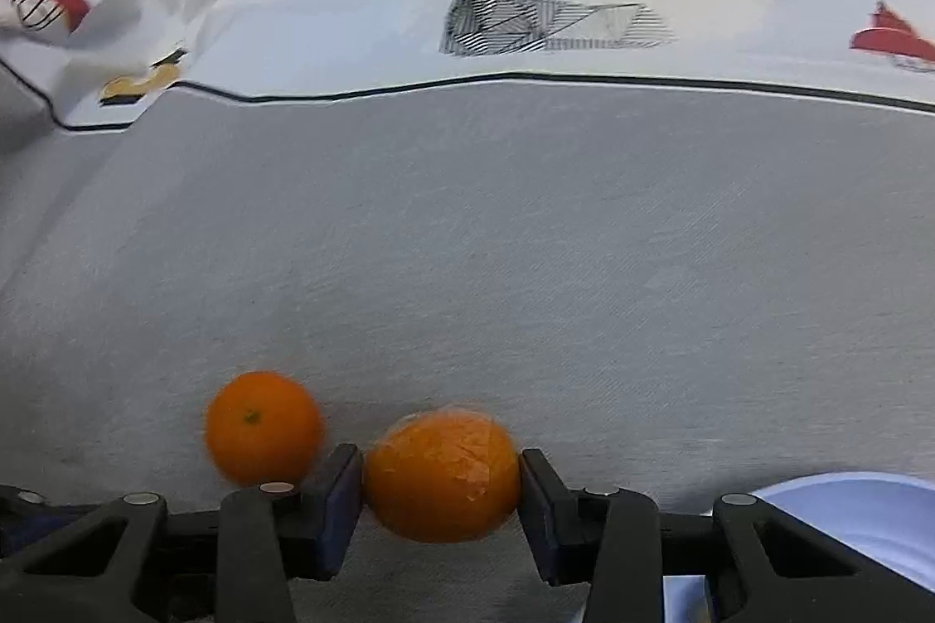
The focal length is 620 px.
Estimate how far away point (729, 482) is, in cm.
17.7
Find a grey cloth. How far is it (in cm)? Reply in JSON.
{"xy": [693, 297], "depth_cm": 21.3}
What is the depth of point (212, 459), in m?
0.188
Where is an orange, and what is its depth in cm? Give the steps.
Pixel: (444, 472)
Opposite edges: (441, 409), (441, 542)
Apparent size = 542 - 409 = 133 px
Physical size ≈ 3.1 cm
Distance from the camera = focal length * physical size / apparent size = 620 * 3.1 / 133 = 14.5 cm
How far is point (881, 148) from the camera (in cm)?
23.2
